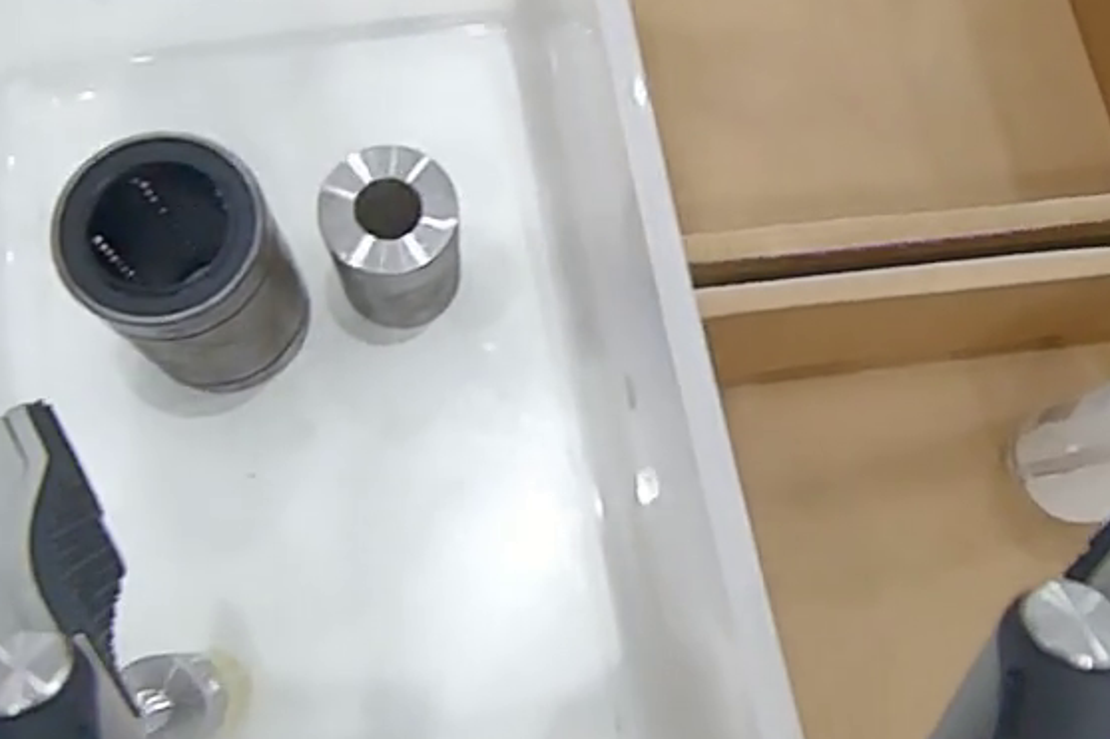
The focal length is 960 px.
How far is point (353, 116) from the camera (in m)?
0.32
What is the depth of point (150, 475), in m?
0.28
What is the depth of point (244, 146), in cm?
31.3
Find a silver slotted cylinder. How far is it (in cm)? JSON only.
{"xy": [389, 218], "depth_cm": 26.9}
